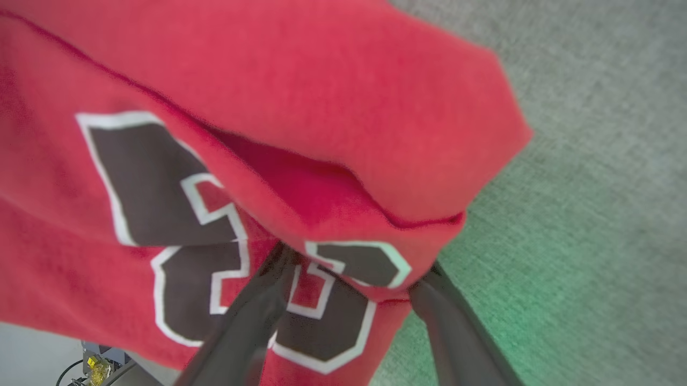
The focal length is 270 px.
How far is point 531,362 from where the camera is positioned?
8.8 cm

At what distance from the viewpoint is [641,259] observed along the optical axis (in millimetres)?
75

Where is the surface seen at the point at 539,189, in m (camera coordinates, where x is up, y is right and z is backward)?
(0.001, 0.057, -0.077)

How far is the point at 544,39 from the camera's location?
0.231 ft

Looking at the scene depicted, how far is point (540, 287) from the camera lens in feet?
0.27

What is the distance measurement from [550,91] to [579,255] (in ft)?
0.16

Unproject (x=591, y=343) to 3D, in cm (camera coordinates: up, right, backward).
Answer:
(-5.0, 8.1, -8.3)

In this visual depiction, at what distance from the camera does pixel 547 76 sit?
0.07m

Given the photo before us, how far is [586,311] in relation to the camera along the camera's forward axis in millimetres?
81

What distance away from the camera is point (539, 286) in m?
0.08

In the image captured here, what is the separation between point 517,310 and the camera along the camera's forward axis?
85mm

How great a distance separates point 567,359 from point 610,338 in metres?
0.01

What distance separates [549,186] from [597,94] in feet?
0.09

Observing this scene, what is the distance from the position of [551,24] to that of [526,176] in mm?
42

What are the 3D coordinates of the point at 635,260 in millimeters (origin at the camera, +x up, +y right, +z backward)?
(-21, 88, -76)

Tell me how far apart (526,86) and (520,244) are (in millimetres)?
47

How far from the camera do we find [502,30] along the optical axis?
72 mm

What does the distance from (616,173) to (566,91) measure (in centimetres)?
2.8
